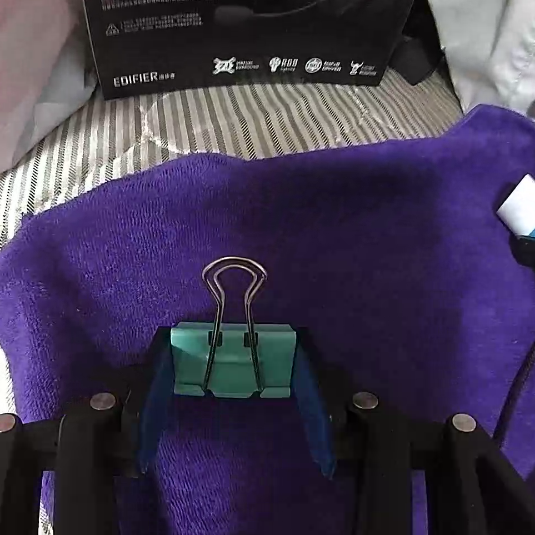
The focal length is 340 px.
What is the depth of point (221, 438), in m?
0.11
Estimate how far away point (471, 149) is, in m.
0.16
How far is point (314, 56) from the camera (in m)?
0.20
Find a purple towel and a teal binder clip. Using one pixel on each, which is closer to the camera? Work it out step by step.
Purple towel: at (381, 245), depth ≈ 15.5 cm
Teal binder clip: at (226, 361), depth ≈ 10.7 cm
Comparison: 10.7 < 15.5
Closer to the camera: teal binder clip
